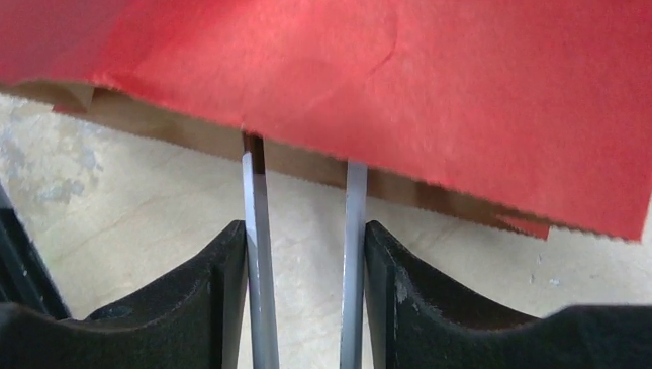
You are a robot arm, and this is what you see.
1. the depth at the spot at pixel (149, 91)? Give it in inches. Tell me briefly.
In camera coordinates, the spot at pixel (149, 91) has a depth of 3.8 in.
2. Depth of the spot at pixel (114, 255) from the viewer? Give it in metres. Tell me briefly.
The camera is separated from the spot at pixel (114, 255) by 0.236 m.
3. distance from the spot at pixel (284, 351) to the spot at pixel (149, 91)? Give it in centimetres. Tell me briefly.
From the spot at pixel (284, 351) to the spot at pixel (149, 91) it is 14.8 cm.
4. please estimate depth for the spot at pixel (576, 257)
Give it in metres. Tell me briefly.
Looking through the camera, the spot at pixel (576, 257) is about 0.174 m away.
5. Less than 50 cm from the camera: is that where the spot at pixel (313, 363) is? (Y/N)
Y.
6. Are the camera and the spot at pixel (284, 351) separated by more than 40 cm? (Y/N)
N.
